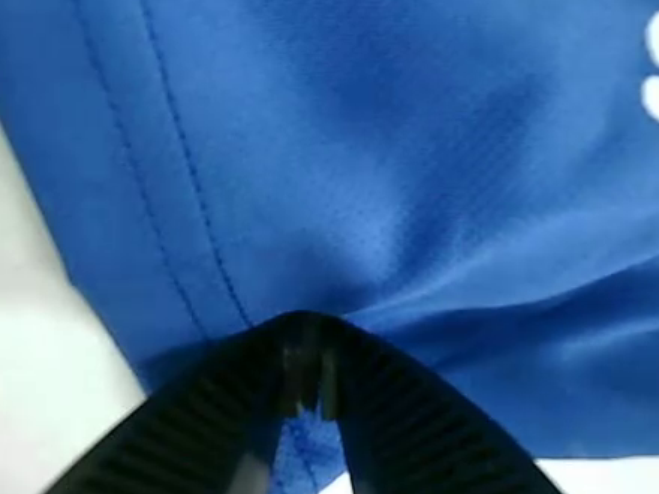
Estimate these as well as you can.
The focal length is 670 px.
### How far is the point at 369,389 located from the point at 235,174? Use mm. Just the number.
39

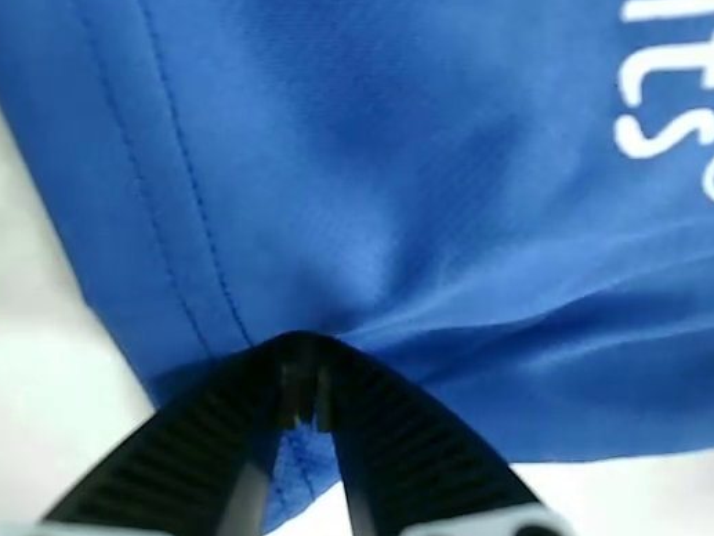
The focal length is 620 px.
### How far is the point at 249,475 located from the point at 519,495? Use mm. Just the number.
40

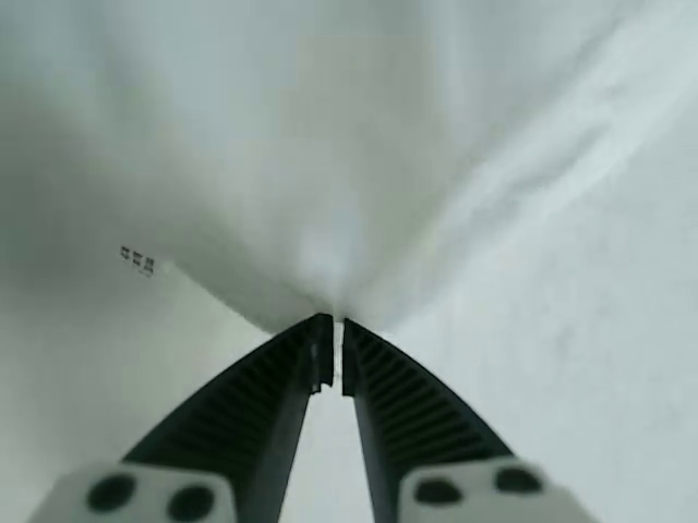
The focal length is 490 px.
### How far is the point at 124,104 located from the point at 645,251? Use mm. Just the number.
149

